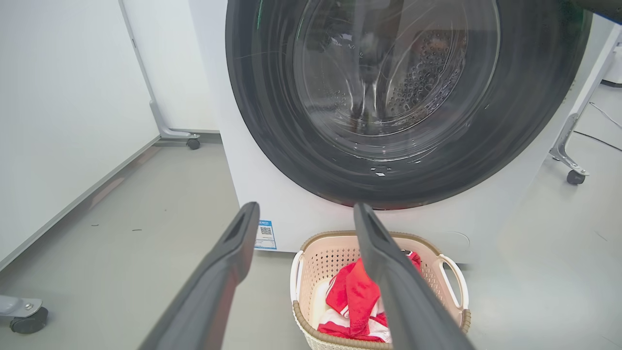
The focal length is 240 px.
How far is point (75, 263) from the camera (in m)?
0.62
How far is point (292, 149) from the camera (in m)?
0.42
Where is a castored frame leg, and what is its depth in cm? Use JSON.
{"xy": [576, 176], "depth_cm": 85.5}
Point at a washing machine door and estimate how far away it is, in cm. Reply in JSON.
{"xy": [272, 121], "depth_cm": 40.0}
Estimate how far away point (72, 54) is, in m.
0.67
